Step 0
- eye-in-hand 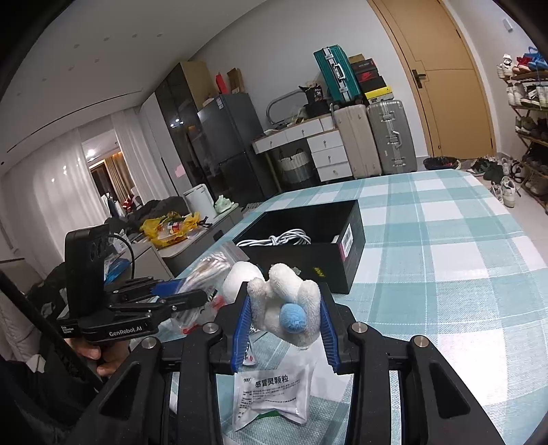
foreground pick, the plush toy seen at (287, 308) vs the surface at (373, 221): plush toy seen at (287, 308)
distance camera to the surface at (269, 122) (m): 2.351
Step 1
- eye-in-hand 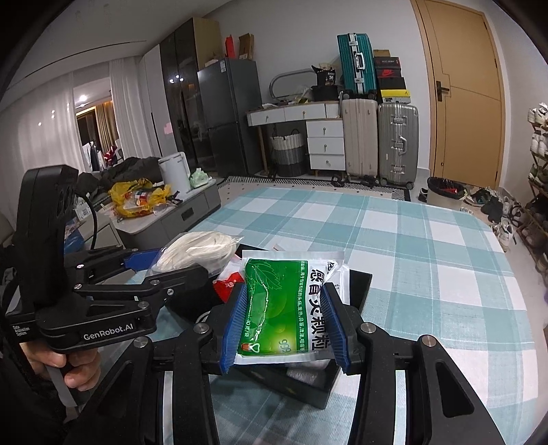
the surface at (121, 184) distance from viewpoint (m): 0.948
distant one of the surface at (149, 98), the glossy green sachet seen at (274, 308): surface at (149, 98)
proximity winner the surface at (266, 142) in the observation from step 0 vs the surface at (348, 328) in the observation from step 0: surface at (348, 328) in the observation from step 0
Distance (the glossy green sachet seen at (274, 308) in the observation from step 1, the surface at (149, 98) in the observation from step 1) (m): 3.726
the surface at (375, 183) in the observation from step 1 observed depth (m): 1.678
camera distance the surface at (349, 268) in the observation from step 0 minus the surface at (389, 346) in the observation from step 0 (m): 0.175
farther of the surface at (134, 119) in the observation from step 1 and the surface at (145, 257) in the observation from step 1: surface at (134, 119) in the observation from step 1
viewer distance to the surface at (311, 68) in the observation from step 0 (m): 1.775
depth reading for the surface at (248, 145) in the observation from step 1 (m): 2.132
